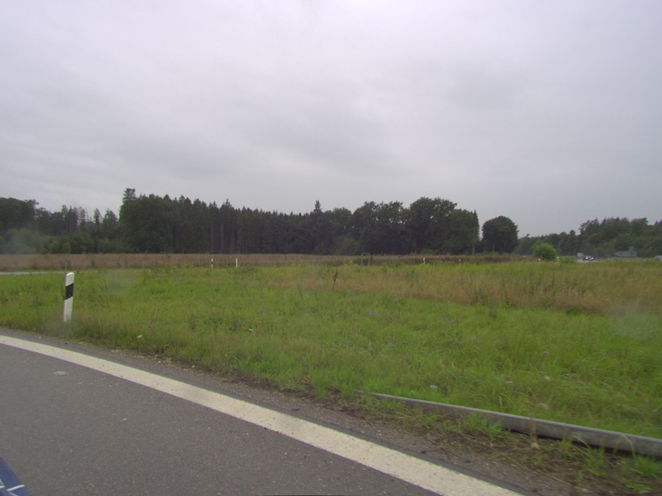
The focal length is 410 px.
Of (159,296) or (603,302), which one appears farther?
(159,296)

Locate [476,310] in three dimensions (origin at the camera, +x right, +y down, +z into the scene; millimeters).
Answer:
(3086, 1304, 8994)

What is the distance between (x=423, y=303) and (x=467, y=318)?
72.4 inches

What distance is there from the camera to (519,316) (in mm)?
8310

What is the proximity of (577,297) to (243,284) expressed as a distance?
32.0 ft

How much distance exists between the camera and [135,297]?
38.3ft

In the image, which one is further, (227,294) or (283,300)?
(227,294)

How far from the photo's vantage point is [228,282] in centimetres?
1447

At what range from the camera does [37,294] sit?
12881 millimetres

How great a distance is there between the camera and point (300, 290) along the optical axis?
12705 mm

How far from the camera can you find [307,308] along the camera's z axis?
9505 mm

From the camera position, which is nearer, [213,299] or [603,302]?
[603,302]

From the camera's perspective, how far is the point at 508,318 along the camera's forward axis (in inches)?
325

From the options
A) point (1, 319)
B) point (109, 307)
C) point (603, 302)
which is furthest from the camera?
point (109, 307)

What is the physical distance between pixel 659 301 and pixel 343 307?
7.15m

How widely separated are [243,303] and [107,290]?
5584 millimetres

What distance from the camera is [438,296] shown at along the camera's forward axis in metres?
11.1

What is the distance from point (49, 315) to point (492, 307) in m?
9.19

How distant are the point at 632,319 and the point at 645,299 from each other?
270cm

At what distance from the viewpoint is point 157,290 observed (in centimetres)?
1296

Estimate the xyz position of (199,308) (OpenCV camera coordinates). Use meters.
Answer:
(-3.14, 1.42, 9.71)

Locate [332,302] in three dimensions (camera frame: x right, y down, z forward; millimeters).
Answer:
(26, 1341, 10408)

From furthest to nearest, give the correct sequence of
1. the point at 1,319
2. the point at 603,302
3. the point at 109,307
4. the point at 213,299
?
the point at 213,299
the point at 109,307
the point at 603,302
the point at 1,319
